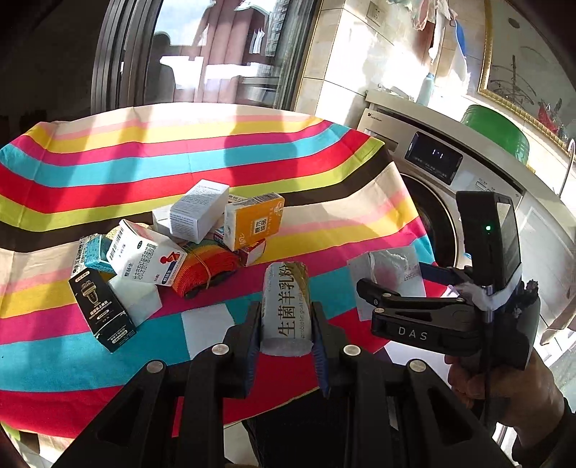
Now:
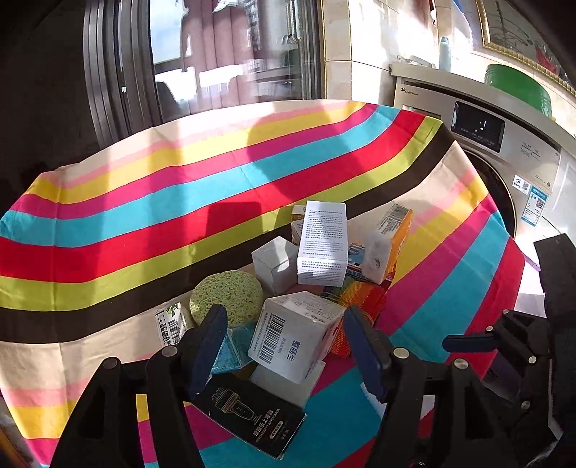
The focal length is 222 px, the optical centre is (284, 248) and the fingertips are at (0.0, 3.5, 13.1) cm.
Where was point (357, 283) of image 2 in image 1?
[214, 246]
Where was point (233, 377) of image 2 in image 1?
[98, 275]
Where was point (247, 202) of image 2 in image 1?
[181, 181]
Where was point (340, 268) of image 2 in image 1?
[192, 224]
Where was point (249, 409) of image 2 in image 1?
[96, 296]
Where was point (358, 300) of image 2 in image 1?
[204, 254]
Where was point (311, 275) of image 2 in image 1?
[175, 227]
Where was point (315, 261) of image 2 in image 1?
[177, 215]
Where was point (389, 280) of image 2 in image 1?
[246, 252]
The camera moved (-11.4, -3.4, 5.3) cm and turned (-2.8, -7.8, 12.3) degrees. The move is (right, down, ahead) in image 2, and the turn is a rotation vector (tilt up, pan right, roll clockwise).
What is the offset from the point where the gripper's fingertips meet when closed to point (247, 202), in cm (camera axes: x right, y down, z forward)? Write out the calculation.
In image 1: (181, 181)
Lens distortion: too large to triangulate
Depth ≈ 36.5 cm
Right of the camera ≈ -6.2 cm
Down from the camera ≈ -7.8 cm
Offset = (right, down, depth) − fingertips = (-6.2, -7.8, 36.5) − (0.0, 3.5, 13.1) = (-6.2, -11.3, 23.4) cm
Between the fingers? no
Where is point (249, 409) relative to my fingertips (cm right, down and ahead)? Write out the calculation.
In image 1: (96, 296)
Lens distortion: significant, but it mostly cancels in the depth
Corrected for the turn = (96, 296) rotated by (2.8, 7.8, -12.3) degrees = (156, 313)
Parallax in y = 313 − 409 = -96 px
Pixels from centre = 313 − 248 = 65 px
Depth = (focal length × move down − pixels from centre × move ahead) / parallax = (222 × (-3.4) − 65 × 5.3) / (-96) = (-754.8 − 344.5) / (-96) = -1099.3 / (-96) = 11.5 cm
Right of the camera ≈ -2.2 cm
Down from the camera ≈ 10.4 cm
Offset = (right, down, depth) − fingertips = (-2.2, 10.4, 11.5) − (0.0, 3.5, 13.1) = (-2.2, 6.9, -1.6) cm
Between the fingers? no
